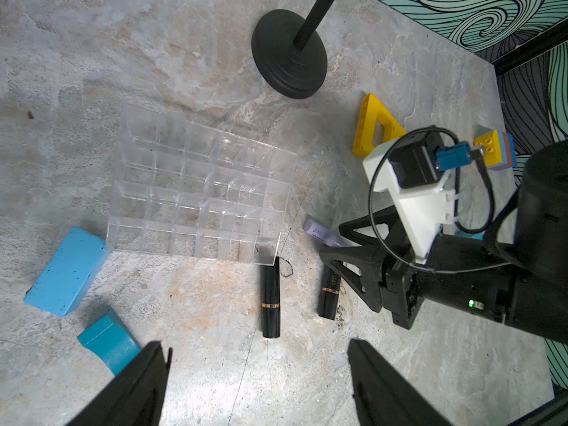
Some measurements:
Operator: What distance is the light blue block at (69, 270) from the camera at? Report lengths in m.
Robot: 0.159 metres
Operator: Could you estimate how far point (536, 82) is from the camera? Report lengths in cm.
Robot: 65.8 centimetres
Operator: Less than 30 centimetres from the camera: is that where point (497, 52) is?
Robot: no
